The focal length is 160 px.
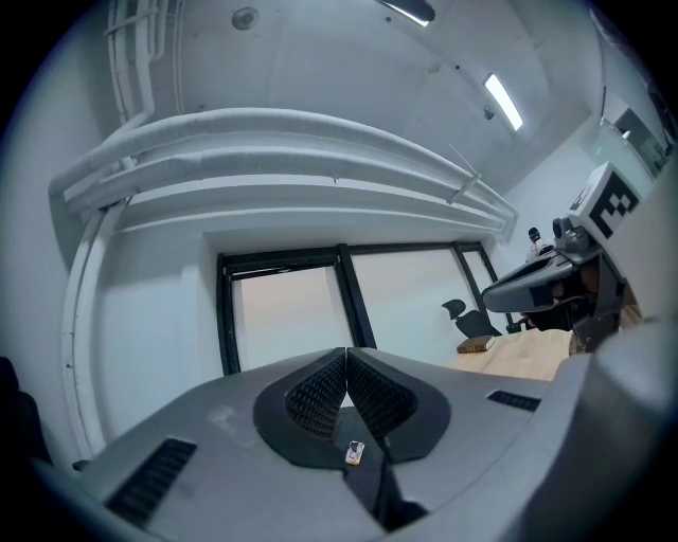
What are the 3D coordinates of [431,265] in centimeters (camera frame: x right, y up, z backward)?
(99.9, 6.0, -164.3)

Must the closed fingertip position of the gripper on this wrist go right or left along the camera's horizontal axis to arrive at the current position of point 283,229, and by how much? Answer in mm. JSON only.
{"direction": "left", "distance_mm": 359}

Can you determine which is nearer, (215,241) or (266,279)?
(215,241)

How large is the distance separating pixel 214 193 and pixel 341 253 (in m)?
0.954

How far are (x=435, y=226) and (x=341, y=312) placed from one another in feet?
4.231

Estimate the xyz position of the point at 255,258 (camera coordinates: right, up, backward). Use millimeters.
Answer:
(-598, 82, -1038)

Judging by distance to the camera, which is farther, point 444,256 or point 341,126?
point 444,256

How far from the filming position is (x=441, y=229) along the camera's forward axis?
1527 mm

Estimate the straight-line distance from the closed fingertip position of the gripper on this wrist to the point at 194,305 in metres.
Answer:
0.835

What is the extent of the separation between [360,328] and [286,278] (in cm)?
62.2

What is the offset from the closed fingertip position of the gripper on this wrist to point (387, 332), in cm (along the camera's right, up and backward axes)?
(33.8, -42.3, -103.8)

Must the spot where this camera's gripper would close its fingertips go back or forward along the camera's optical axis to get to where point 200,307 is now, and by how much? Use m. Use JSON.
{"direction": "forward", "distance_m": 0.508}

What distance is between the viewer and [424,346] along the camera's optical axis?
1191 mm

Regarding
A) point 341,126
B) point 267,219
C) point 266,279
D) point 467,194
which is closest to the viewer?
point 341,126

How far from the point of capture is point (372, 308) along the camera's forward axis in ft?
3.931

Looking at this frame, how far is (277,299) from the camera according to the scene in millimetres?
1028

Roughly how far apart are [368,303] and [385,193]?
2.852ft

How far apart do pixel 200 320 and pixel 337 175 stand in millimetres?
1064

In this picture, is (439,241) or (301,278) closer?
(301,278)

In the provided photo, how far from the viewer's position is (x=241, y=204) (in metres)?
0.860

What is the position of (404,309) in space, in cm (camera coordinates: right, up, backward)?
(53.0, -33.3, -128.8)

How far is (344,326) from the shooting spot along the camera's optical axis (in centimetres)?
111.3

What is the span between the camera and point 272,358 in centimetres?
88.1

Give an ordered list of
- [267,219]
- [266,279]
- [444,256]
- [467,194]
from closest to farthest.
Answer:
[267,219] < [266,279] < [467,194] < [444,256]

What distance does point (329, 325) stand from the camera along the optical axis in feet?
3.553

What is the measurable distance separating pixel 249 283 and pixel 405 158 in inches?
51.32

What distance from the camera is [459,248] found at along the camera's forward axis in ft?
6.253
